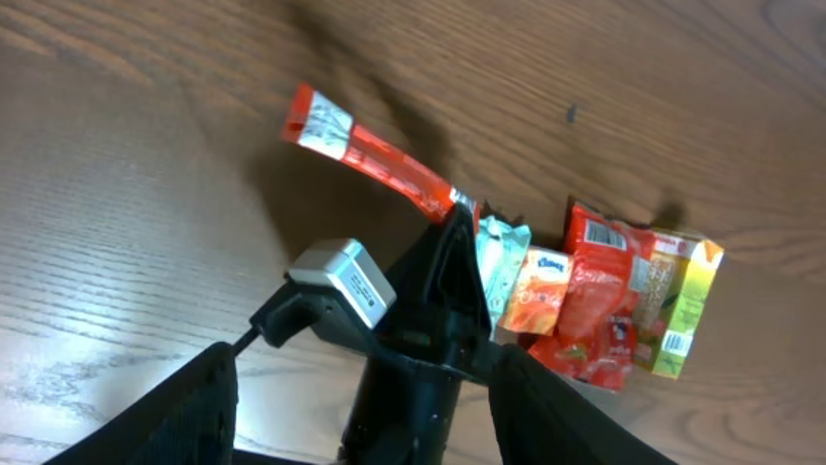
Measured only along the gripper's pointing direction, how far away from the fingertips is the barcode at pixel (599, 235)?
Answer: About 29.9 centimeters
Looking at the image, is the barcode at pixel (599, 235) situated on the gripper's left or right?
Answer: Right
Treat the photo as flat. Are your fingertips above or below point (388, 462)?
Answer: Above
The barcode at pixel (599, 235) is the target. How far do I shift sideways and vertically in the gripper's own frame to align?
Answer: Right by 21.4 centimeters and down by 14.2 centimeters
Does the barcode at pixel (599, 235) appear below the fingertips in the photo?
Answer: No
